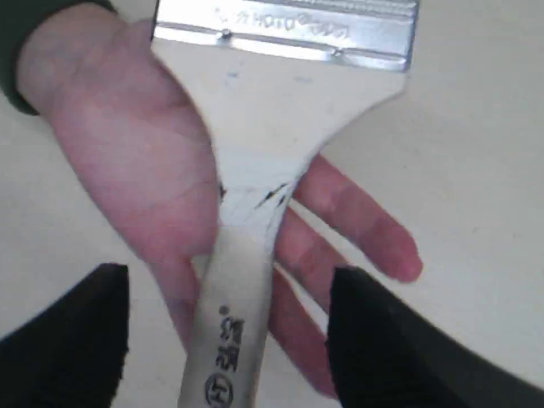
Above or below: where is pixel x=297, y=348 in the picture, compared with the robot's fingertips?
Below.
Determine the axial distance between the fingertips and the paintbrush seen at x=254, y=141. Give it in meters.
Around 0.036 m.
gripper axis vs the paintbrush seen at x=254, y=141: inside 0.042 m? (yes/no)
Yes.
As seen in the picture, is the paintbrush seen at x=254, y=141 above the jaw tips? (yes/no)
Yes.
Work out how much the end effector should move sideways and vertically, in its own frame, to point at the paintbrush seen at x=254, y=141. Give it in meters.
Right: 0.007 m / up: 0.030 m.
